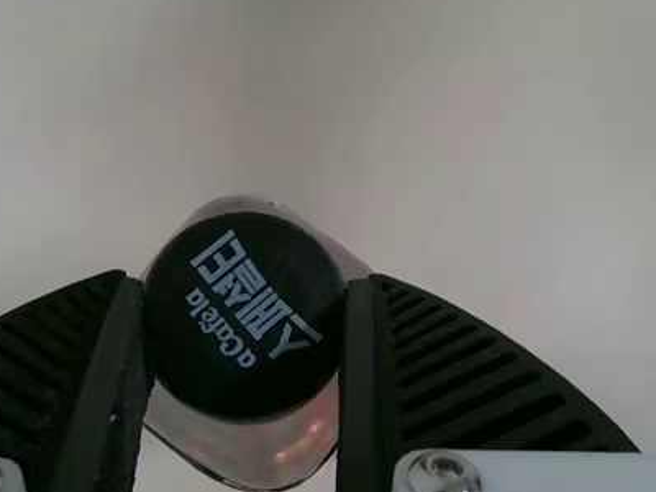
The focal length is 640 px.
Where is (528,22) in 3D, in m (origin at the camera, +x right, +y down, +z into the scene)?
(0.127, -0.142, 0.410)

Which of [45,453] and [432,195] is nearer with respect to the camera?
[45,453]

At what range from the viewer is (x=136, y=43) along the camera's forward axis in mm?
383

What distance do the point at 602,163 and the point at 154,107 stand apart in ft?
0.871

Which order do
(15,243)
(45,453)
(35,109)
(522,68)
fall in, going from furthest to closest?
(522,68), (35,109), (15,243), (45,453)

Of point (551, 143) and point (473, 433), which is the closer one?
point (473, 433)

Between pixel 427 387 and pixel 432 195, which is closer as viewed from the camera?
pixel 427 387

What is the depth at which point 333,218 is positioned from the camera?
35.9cm

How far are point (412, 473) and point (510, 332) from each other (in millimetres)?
292

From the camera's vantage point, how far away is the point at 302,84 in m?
0.383

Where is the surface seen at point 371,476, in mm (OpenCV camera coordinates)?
(5, 28, 79)

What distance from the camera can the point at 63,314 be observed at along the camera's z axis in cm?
10.7

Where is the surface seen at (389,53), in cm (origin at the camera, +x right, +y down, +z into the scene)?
(3.8, -11.9, 39.5)

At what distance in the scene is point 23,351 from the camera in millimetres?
96

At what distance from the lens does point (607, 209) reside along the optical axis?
0.374 metres

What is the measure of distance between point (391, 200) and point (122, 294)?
0.860 ft

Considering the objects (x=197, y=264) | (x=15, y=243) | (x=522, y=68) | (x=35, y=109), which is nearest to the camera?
(x=197, y=264)

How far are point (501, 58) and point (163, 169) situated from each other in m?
0.218

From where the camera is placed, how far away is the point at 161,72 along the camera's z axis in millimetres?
378

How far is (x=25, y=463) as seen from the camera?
0.250 feet

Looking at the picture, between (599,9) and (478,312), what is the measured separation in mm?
222

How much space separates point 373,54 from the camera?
0.393 metres

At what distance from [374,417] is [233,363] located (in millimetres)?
37
